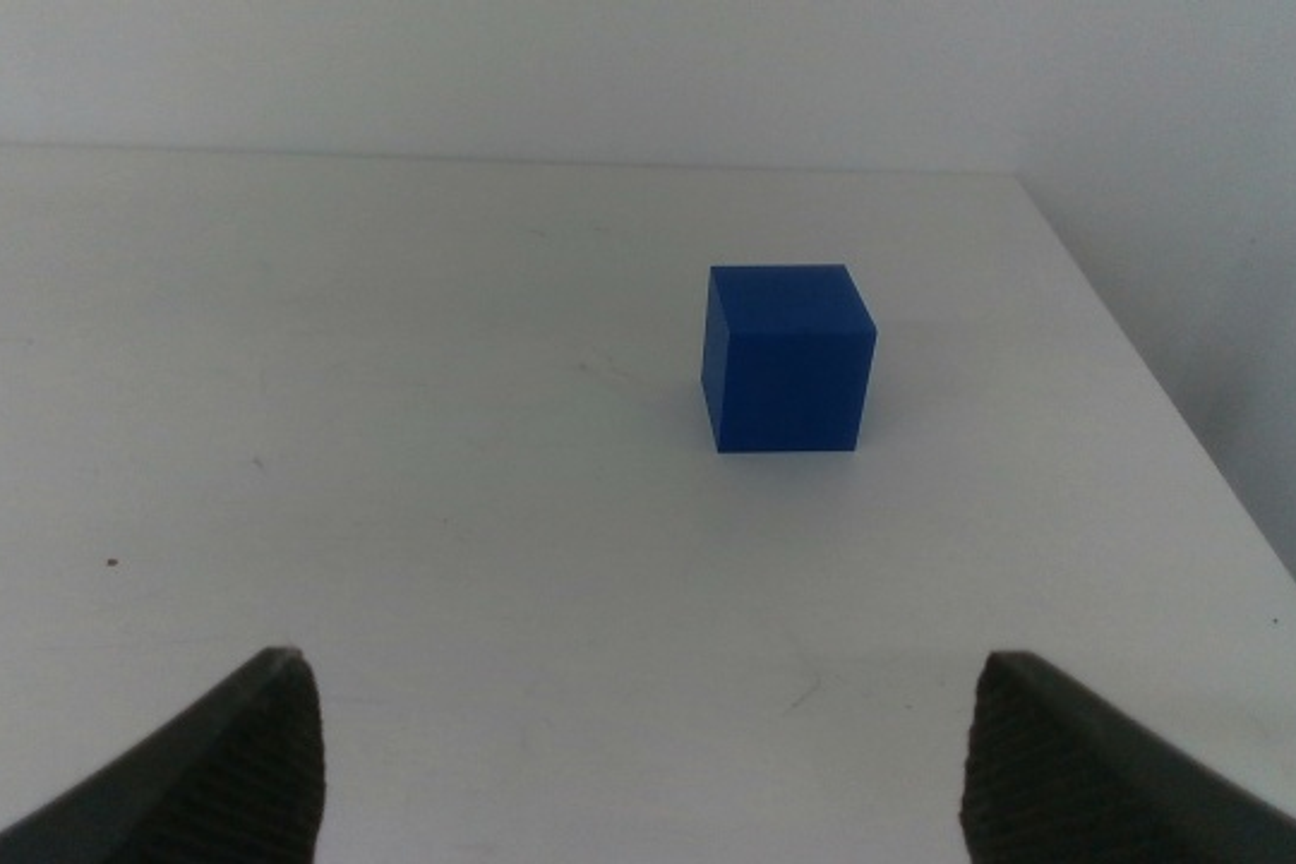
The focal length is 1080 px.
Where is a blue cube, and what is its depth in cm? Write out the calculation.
Pixel: (786, 358)
Edges: (788, 267), (788, 450)
Size in the image = 450 - 267 = 183 px
True size ≈ 6.8 cm
Distance = focal length * true size / size in the image = 1080 * 6.8 / 183 = 40.1 cm
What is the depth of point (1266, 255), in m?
0.59
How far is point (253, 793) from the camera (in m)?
0.10
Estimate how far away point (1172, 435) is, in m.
0.41
